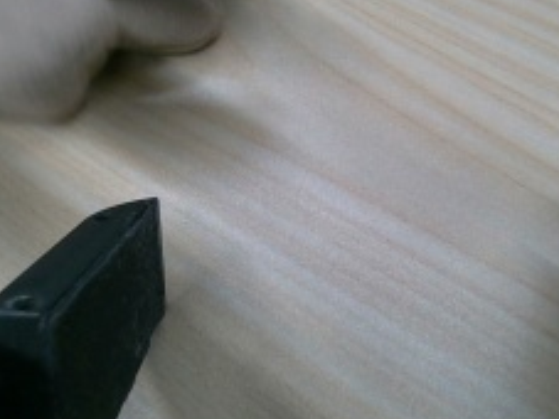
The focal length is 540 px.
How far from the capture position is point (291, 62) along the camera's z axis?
0.437ft

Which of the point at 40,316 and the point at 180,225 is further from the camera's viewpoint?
the point at 180,225

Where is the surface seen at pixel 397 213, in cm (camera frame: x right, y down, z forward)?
(2.5, 0.1, 11.3)

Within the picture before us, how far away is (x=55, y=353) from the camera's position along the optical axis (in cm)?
6.1

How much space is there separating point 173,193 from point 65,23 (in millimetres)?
41

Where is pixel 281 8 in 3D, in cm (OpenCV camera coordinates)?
(0.1, -5.4, 14.2)

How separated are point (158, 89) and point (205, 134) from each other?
0.060 feet

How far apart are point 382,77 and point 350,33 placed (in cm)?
1.7

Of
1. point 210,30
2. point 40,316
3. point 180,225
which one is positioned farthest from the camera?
point 210,30

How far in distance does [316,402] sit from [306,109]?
0.07m

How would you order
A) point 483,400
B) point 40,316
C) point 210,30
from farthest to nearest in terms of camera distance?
point 210,30, point 483,400, point 40,316

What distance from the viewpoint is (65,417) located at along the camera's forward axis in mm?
64

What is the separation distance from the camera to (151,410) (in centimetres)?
9.9

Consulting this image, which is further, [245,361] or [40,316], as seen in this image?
[245,361]

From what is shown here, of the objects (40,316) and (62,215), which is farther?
(62,215)

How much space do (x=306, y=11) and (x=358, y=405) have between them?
0.10 metres

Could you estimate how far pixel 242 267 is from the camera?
11.0 cm

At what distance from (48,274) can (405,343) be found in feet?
0.21

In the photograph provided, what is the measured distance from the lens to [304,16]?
140mm

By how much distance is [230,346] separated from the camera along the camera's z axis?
103mm

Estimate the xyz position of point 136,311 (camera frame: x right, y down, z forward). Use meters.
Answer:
(-0.021, 0.015, 0.081)

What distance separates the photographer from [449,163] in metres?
0.12

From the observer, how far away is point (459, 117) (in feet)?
0.40
